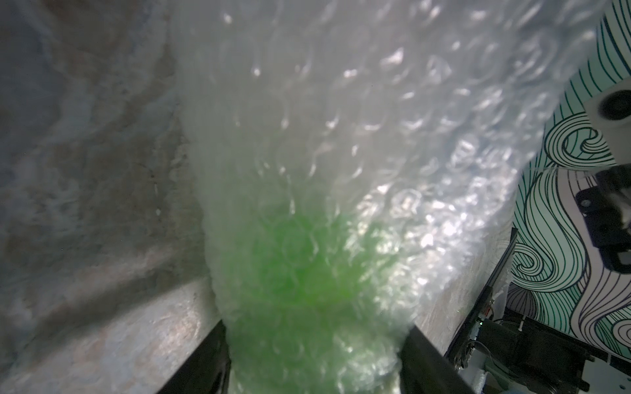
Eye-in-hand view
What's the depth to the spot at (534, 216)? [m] Roughly 0.563 metres
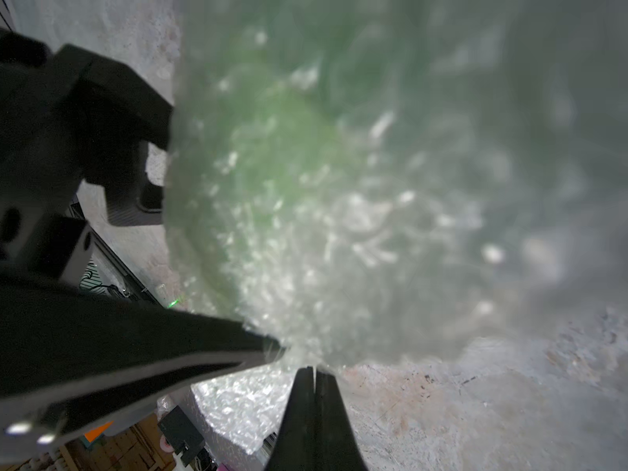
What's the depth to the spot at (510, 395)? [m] Roughly 0.127 metres
